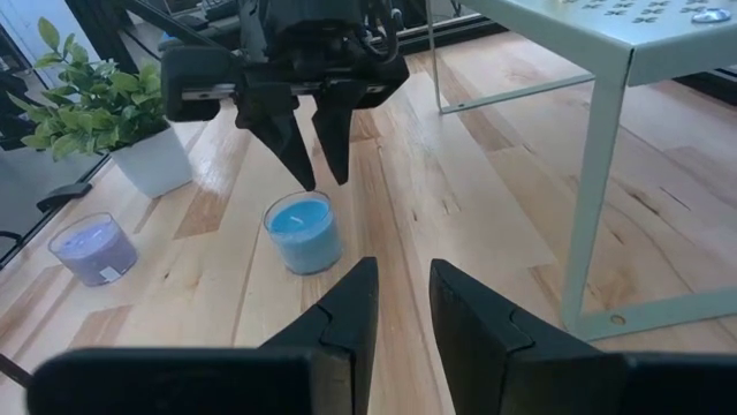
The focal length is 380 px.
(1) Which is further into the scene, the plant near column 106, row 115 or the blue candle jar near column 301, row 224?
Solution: the plant
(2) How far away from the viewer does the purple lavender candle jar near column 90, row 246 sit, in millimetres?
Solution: ~315 millimetres
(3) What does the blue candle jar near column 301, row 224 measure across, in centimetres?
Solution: ~4.5 centimetres
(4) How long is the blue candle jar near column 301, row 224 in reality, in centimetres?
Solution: ~6.5 centimetres
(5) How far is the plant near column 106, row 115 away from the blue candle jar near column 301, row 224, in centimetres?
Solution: ~22.5 centimetres
